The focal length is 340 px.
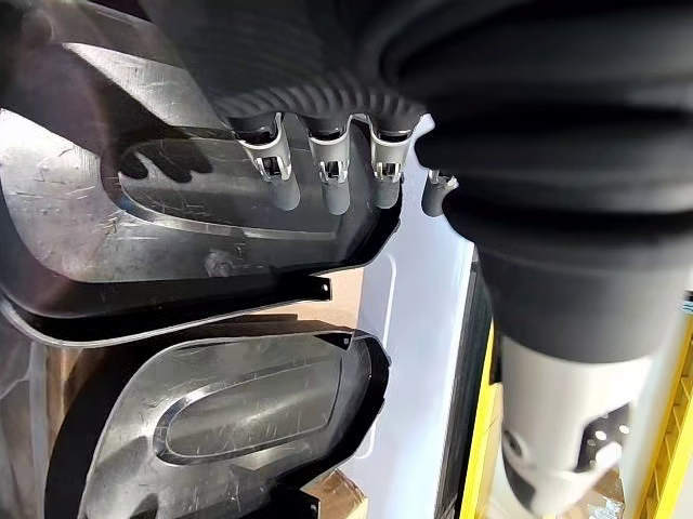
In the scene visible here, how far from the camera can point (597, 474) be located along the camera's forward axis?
0.213 feet

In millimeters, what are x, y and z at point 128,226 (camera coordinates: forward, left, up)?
(190, 126, 29)

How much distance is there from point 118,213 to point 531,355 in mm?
209

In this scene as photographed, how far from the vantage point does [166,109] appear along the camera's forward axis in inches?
7.63

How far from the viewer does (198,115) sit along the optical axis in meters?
0.208

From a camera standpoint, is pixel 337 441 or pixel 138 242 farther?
pixel 337 441

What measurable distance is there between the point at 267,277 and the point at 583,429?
0.227 m

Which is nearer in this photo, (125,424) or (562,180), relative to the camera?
(562,180)

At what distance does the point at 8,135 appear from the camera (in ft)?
0.486

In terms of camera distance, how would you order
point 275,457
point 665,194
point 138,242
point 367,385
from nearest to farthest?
1. point 665,194
2. point 138,242
3. point 275,457
4. point 367,385

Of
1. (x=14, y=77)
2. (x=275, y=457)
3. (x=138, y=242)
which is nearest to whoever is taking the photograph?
(x=14, y=77)

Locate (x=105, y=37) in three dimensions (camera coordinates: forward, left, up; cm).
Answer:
(16.5, 12.2, 11.9)

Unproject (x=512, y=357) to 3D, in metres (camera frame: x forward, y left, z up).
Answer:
(0.066, -0.031, -0.015)

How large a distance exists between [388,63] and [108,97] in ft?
0.589

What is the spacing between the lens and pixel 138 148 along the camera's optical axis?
188 mm

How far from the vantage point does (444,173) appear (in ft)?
0.221

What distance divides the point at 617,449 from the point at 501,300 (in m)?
0.034

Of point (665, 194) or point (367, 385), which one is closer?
point (665, 194)

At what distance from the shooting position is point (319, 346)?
31.0cm

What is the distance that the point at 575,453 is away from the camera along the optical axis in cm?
6.3

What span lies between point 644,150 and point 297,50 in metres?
0.062

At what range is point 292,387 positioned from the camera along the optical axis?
29.5cm
